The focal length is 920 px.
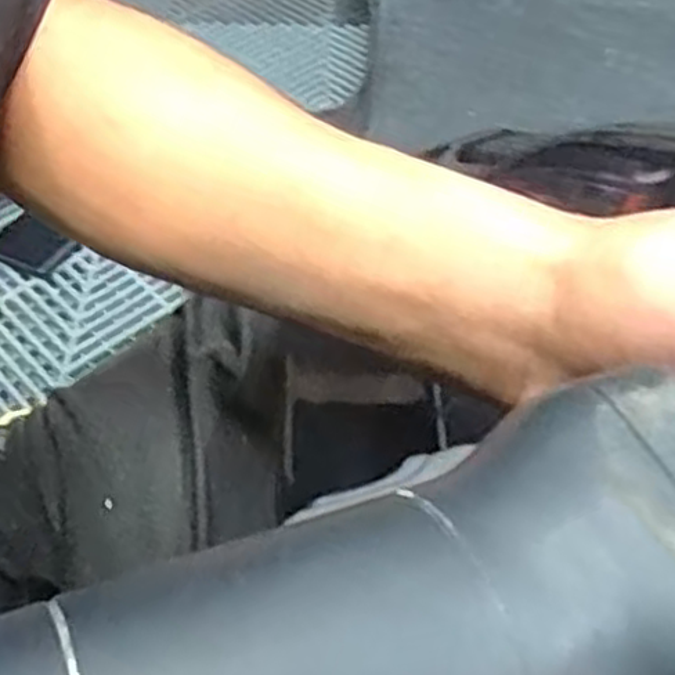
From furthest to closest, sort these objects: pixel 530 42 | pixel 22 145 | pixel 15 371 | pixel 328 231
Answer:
pixel 530 42 > pixel 15 371 > pixel 22 145 > pixel 328 231

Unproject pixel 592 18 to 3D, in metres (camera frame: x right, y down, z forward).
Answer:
(0.285, -0.359, 1.044)

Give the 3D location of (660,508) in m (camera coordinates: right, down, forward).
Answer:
(0.047, 0.025, 0.142)

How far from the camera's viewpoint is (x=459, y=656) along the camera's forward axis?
14.2 cm

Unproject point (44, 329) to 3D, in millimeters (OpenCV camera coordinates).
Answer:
(-234, -6, 719)

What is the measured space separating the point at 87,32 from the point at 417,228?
15.1 centimetres

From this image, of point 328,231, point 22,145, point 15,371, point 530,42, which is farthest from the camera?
point 530,42

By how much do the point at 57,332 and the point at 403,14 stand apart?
57.6cm

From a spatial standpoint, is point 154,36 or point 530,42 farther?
point 530,42

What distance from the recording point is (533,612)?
0.141 metres

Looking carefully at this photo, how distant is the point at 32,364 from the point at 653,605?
0.624 metres

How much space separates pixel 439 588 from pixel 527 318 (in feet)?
0.295

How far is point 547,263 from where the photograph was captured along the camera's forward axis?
0.696 feet

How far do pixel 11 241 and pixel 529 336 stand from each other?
638mm

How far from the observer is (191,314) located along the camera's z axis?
463 mm

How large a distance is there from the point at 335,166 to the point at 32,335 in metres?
0.516

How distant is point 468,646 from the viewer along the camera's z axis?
0.466 feet

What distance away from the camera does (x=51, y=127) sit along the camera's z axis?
0.981ft

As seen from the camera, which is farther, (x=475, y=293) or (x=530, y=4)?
(x=530, y=4)

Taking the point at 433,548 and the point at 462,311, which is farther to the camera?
the point at 462,311

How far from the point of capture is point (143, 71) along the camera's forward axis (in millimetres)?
299

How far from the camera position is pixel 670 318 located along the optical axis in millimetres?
187

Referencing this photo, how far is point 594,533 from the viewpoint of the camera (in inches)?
5.59
